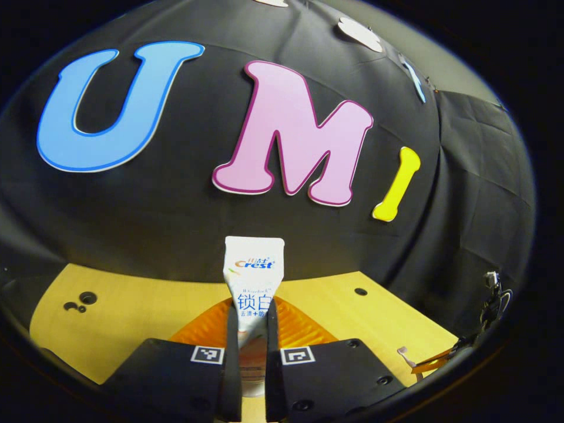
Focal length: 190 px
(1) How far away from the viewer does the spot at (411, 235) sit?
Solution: 78.9 centimetres.
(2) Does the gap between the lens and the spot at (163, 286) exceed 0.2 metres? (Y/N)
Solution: Y.
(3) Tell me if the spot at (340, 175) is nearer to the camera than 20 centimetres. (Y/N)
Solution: N.
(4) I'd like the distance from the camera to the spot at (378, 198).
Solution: 54.2 centimetres.
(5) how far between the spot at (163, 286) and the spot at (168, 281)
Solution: 2.4 centimetres.
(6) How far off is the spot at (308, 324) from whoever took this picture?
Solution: 9.6 centimetres.
